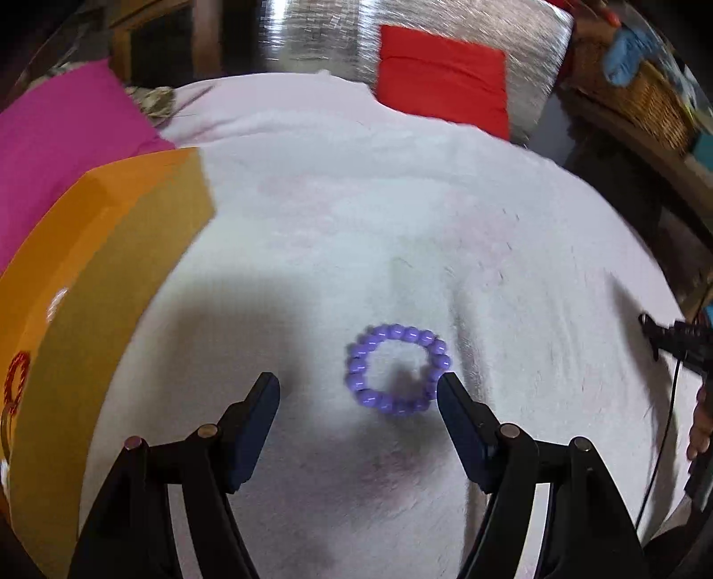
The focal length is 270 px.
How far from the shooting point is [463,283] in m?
0.182

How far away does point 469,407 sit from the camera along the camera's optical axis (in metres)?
0.087

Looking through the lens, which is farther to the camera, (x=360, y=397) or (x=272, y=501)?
(x=360, y=397)

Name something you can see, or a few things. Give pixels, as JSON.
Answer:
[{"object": "purple bracelet", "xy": [397, 370]}]

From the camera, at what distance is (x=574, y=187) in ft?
1.299

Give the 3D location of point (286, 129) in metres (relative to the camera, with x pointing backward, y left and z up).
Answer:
(-0.366, 0.112, 0.285)

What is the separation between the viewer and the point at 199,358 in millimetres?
132

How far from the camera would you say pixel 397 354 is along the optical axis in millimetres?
146

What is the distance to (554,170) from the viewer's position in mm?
440

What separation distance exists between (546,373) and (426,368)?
85 mm

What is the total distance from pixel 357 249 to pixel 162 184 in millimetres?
143

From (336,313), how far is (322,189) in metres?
0.137

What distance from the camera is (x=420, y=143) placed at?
0.347 meters

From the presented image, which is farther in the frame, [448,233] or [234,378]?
[448,233]

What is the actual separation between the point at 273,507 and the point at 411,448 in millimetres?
70

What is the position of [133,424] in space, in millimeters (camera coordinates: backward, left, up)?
(-103, 122, -65)

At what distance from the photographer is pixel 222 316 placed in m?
0.149
